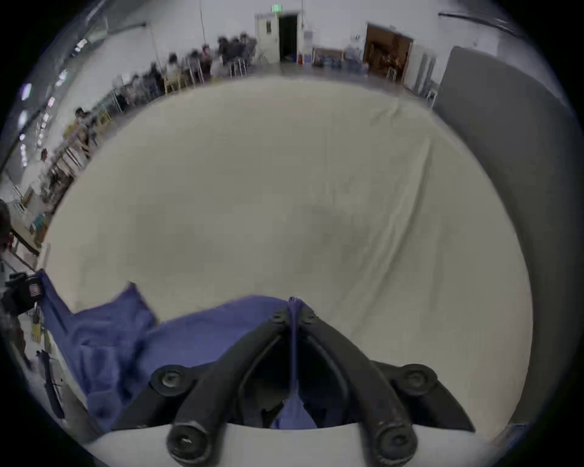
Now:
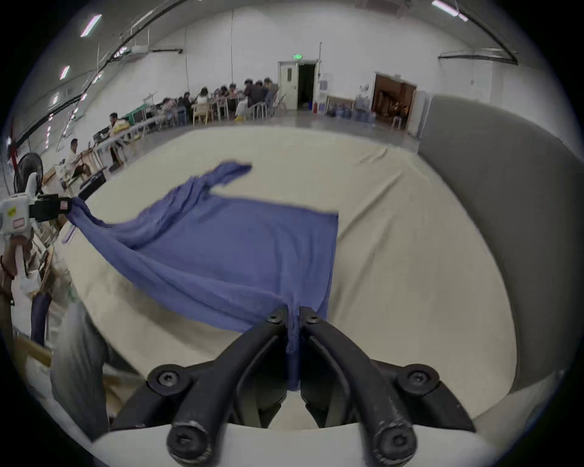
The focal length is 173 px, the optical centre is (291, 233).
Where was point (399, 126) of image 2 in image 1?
[394, 78]
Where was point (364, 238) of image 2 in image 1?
[405, 298]
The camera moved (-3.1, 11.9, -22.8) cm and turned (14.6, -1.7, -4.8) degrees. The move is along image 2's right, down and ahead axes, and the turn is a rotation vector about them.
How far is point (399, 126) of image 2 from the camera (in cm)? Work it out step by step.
In image 1: (394, 78)
Lens distortion: too large to triangulate
Depth ≈ 510.6 cm
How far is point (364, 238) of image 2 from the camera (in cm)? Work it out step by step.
In image 1: (405, 298)
Lens distortion: too large to triangulate
Depth ≈ 36.9 cm
